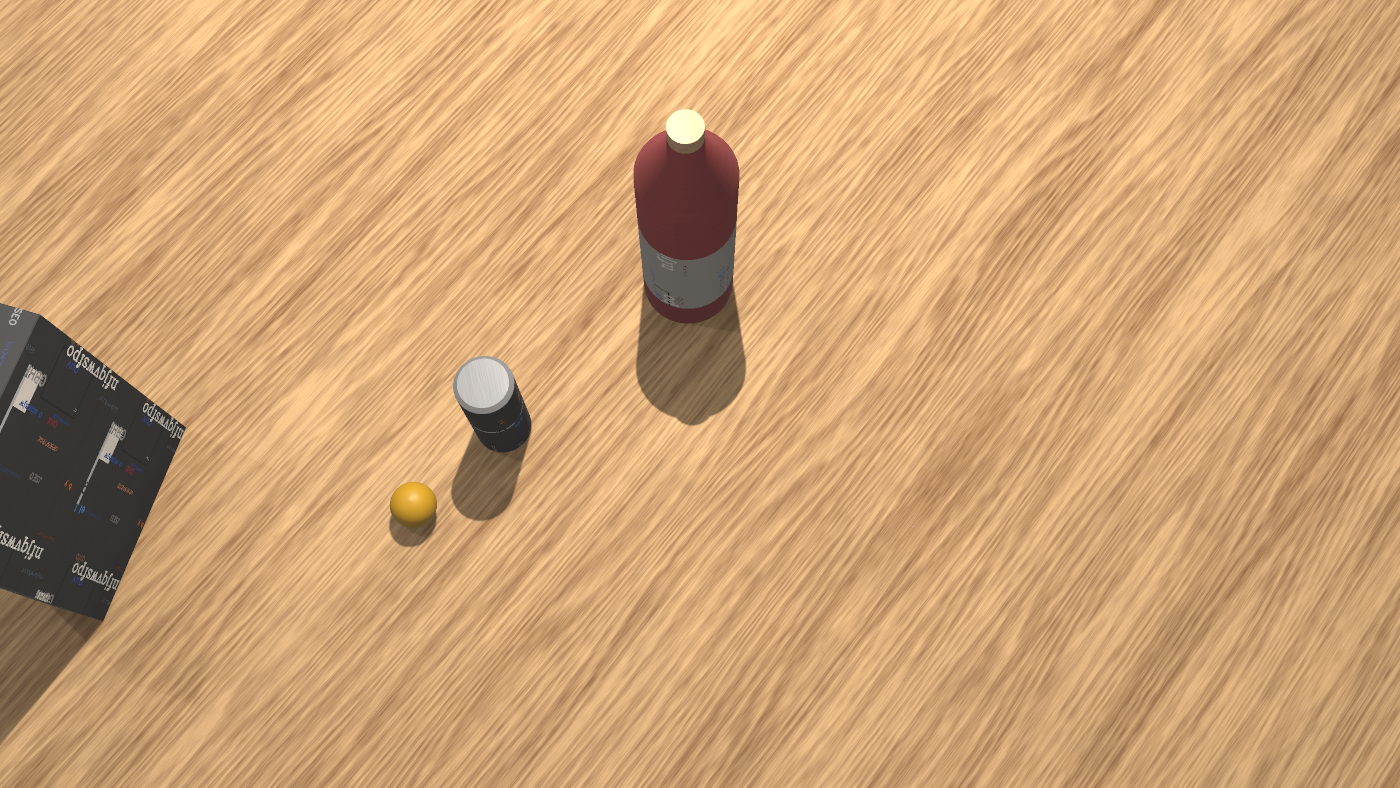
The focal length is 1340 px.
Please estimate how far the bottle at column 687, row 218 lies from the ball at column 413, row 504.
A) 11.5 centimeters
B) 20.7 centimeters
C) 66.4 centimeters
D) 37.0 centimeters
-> D
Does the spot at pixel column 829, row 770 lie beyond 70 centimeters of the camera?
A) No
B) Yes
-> B
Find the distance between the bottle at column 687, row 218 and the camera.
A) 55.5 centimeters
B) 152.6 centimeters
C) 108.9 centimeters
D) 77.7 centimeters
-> C
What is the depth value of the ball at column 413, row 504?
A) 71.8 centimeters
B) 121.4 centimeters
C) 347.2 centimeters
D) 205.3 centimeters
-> B
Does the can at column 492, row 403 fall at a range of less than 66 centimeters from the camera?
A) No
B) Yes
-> A
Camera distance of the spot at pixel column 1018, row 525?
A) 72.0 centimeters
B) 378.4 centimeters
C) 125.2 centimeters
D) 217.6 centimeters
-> C
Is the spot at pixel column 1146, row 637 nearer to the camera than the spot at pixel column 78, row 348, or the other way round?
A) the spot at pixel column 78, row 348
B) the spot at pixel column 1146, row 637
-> A
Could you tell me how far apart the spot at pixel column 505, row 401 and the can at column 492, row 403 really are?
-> 1.1 centimeters.
